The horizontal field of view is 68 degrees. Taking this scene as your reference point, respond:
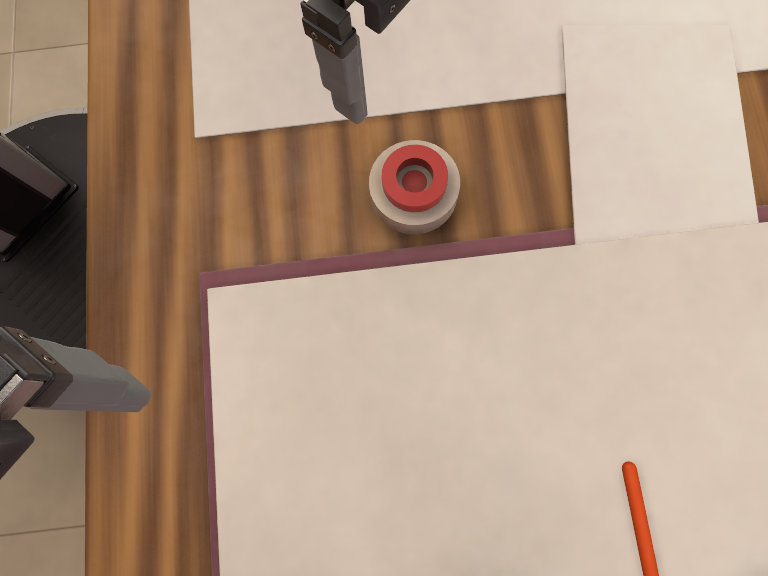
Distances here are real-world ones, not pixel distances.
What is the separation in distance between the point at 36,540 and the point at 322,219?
1120mm

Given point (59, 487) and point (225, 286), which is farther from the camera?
point (59, 487)

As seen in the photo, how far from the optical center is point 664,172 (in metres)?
0.57

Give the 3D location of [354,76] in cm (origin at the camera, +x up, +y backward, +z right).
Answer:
(11.3, -30.3, -1.6)

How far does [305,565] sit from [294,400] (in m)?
0.14

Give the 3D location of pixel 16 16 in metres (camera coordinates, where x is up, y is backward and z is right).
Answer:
(0.730, -1.525, -0.989)

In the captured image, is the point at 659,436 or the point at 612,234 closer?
the point at 659,436

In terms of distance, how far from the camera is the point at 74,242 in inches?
42.66

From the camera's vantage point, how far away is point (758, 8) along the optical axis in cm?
62.0

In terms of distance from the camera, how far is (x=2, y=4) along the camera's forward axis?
153.5cm

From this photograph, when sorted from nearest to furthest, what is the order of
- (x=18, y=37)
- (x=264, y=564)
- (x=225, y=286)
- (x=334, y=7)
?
(x=334, y=7) → (x=264, y=564) → (x=225, y=286) → (x=18, y=37)

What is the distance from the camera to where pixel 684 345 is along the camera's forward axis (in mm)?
528

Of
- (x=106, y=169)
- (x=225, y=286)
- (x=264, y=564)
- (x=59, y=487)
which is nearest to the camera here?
(x=264, y=564)

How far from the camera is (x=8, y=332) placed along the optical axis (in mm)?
171

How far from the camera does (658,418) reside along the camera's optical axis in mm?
513

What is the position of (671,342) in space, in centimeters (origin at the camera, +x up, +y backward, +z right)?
(-5.1, -52.9, 26.8)

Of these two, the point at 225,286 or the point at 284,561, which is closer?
the point at 284,561

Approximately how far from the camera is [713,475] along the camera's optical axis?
1.644 feet

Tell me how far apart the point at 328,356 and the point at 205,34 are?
0.39m

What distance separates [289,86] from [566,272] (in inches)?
13.85

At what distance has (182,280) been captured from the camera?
0.57 metres

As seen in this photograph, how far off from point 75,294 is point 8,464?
1021 mm

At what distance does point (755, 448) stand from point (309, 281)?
0.43 meters
